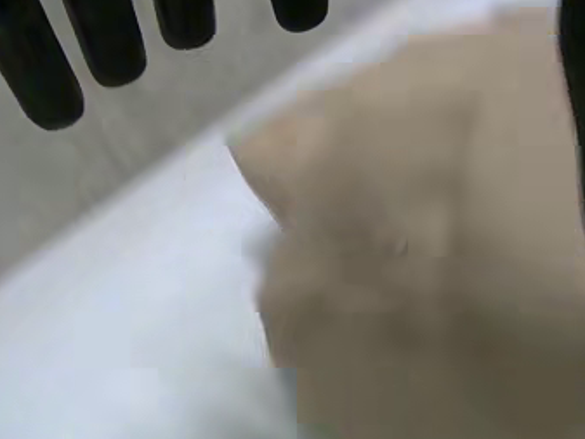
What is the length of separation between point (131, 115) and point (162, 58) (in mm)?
64

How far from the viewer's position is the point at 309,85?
26.96 inches

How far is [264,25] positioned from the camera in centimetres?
72.4

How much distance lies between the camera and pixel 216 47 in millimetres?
694

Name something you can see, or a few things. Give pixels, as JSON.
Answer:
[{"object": "tan cloth", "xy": [486, 386]}]

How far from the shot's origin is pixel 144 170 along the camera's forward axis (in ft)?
2.201

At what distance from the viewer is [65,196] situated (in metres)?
0.631

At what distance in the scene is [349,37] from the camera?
2.534 ft

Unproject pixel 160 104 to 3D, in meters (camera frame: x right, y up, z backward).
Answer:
(-0.129, 0.112, -0.670)

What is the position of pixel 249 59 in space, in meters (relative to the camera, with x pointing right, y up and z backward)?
(-0.045, 0.167, -0.718)

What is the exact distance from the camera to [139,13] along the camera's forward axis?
0.645 m

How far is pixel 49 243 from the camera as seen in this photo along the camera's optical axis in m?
0.627
